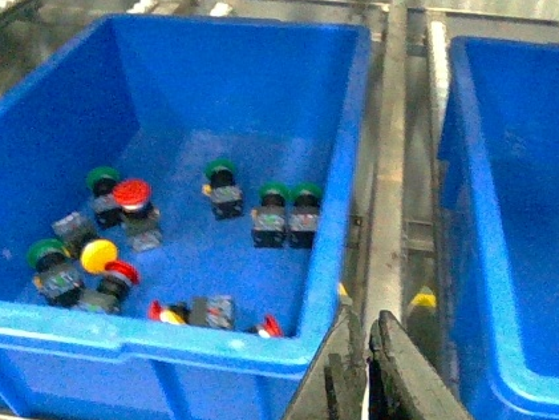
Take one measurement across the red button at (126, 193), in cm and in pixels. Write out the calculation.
True size: about 4.3 cm
Edge pixels: (112, 195), (150, 190)
Apparent size = sqrt((150 - 112)^2 + (195 - 190)^2) = 38 px
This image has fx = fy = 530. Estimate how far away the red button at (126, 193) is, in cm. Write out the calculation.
Distance from the camera = focal length * true size / apparent size = 530 * 4.3 / 38 = 60.0 cm
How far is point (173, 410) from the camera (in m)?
0.374
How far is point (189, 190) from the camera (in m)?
0.684
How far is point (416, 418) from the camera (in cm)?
7.2
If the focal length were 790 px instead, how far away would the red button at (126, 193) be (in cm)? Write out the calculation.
Distance from the camera = focal length * true size / apparent size = 790 * 4.3 / 38 = 89.4 cm
